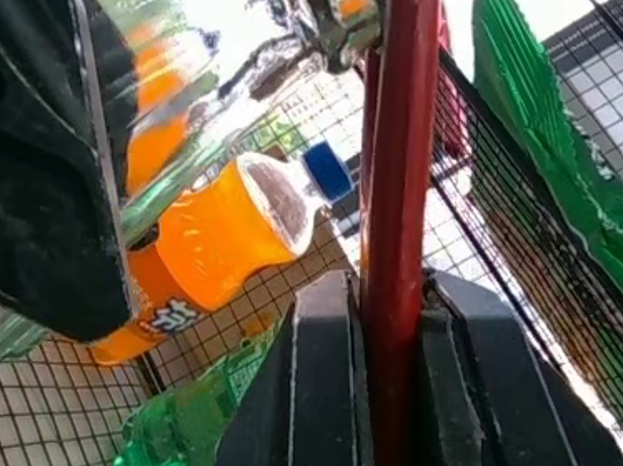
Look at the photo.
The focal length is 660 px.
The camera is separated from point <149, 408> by 33.7 cm.
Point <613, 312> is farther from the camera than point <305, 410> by 12.2 cm.
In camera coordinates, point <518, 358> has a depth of 7.1 cm.
